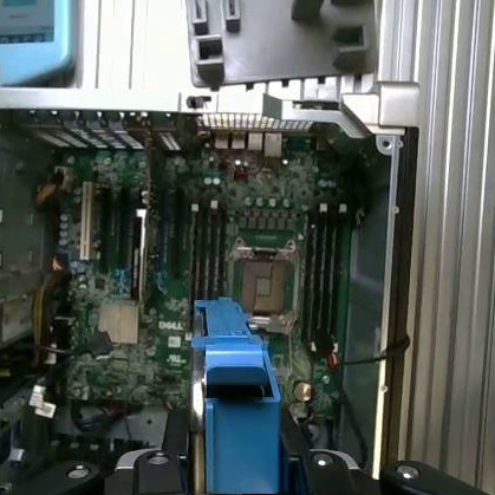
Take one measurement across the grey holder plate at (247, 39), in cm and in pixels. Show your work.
True span ≈ 20.4 cm
Edges: (189, 23), (373, 18)
Span in pixels = √((373 - 189)² + (23 - 18)²) = 184 px
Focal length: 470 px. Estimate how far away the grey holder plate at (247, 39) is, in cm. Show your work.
Distance = focal length · true span / span in pixels = 470 · 20.4 / 184 = 52.1 cm
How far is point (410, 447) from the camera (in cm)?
52.9
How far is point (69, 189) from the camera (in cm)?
52.0
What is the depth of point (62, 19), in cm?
50.1
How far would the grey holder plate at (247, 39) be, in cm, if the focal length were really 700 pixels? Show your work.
Distance = focal length · true span / span in pixels = 700 · 20.4 / 184 = 77.6 cm
